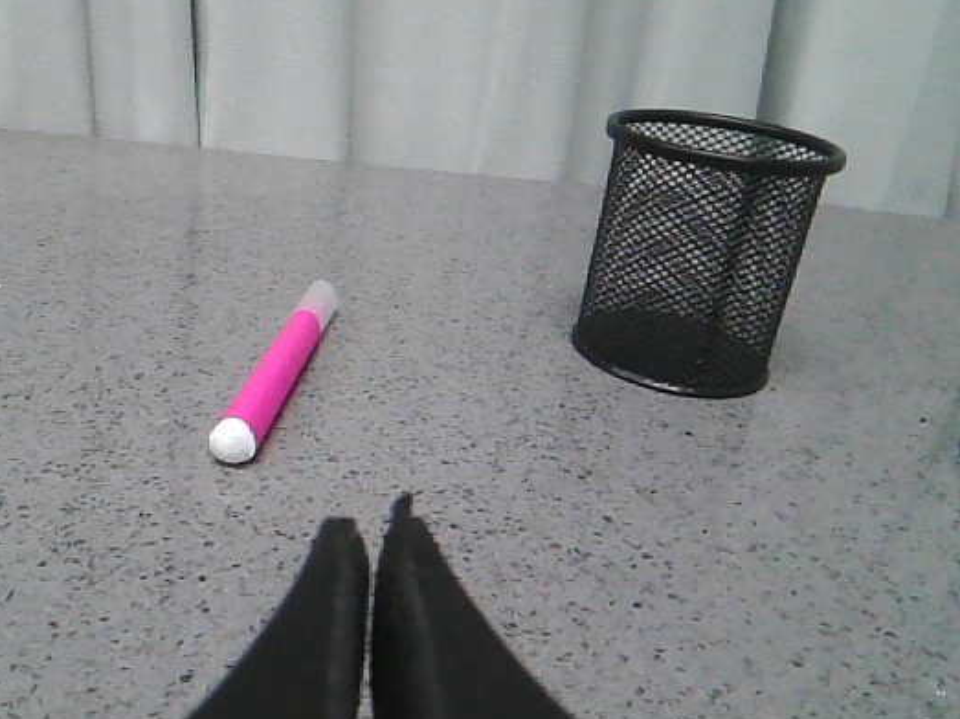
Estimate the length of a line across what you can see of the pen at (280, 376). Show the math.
Actual span ≈ 1.6 cm
Edge pixels: (257, 361), (294, 385)
Apparent span = √((294 − 257)² + (385 − 361)²) = 44 px
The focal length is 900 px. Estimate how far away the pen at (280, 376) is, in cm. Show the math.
Depth = focal length × actual span / apparent span = 900 × 1.6 / 44 = 32.7 cm
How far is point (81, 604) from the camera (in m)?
0.225
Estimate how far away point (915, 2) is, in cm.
61.1
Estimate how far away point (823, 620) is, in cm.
24.7
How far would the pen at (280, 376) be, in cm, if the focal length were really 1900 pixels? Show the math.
Depth = focal length × actual span / apparent span = 1900 × 1.6 / 44 = 69.1 cm
